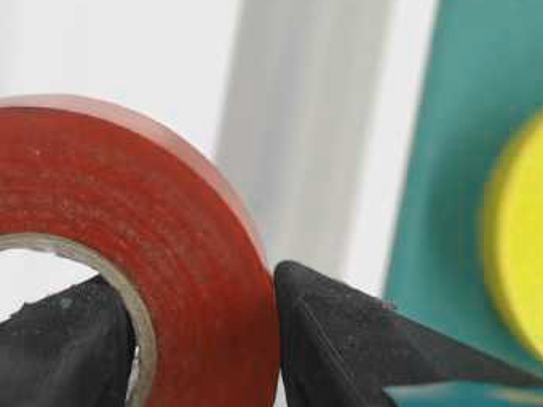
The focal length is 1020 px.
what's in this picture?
a close-up of a roll of red tape between two dark gripper fingers, with a blurry white, grey and teal background and a round yellow thing at the right edge.
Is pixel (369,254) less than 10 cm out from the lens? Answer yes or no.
No.
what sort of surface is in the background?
a blurry white, grey and teal surface
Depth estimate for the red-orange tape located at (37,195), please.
Around 11.9 cm.
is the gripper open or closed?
it's partly open, with its fingers on either side of the tape's ring.
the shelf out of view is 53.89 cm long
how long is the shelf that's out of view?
53.89 cm
